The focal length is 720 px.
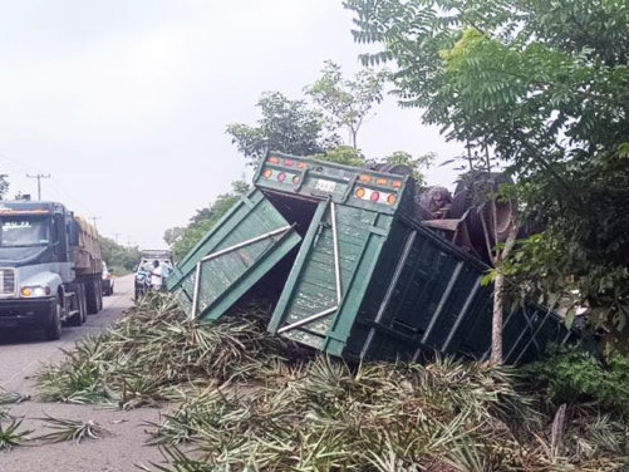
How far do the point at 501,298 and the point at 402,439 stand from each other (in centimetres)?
121

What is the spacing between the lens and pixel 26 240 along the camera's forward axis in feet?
43.6

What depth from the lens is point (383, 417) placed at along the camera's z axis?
5.44 m

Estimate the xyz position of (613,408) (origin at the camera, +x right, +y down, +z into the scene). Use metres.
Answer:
(2.86, 1.65, 7.01)

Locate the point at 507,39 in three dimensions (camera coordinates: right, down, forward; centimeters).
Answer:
(112, -114, 422)

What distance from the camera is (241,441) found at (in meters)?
5.31

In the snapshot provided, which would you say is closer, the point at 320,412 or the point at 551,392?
the point at 320,412

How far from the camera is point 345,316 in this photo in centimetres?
726

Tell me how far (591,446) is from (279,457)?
2746mm

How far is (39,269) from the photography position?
1317cm

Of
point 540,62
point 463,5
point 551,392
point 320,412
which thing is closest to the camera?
point 540,62

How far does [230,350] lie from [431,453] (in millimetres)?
3768

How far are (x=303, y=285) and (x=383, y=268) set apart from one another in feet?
2.90

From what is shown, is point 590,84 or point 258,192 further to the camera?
point 258,192

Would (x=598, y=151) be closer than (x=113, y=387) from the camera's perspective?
Yes

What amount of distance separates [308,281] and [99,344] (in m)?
3.11

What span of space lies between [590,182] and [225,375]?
5.13m

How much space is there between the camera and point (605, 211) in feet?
12.3

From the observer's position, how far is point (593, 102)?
3.45 metres

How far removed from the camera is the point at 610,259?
3.85 meters

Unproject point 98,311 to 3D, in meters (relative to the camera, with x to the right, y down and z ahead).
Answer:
(-6.21, 2.18, 20.65)

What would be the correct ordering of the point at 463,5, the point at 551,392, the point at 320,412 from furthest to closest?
the point at 551,392, the point at 320,412, the point at 463,5

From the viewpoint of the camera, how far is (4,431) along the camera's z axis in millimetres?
6085
